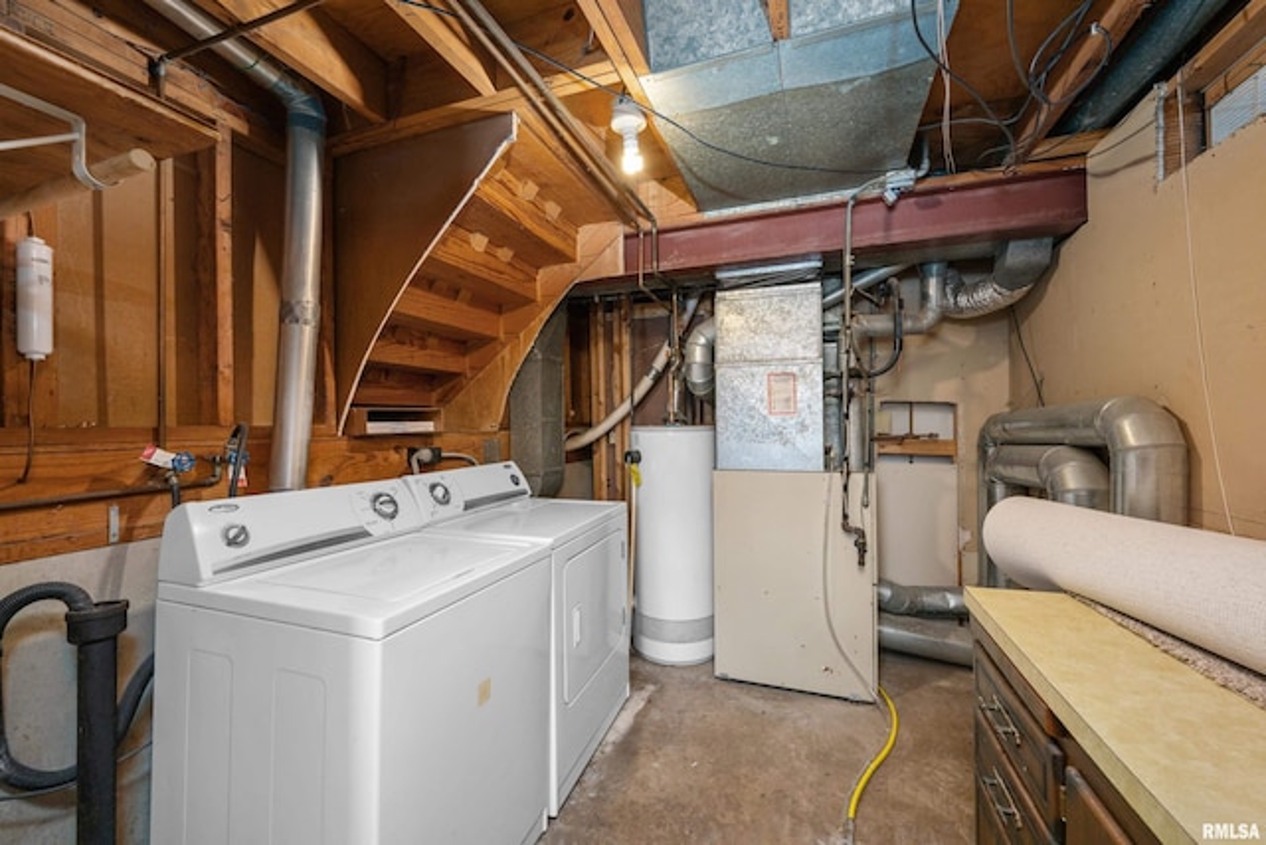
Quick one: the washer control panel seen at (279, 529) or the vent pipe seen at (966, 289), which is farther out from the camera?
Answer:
The vent pipe
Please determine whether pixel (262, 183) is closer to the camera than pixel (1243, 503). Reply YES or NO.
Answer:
NO
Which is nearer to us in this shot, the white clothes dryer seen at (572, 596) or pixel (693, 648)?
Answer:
The white clothes dryer seen at (572, 596)
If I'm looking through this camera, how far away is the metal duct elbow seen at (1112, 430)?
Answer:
1.78 m
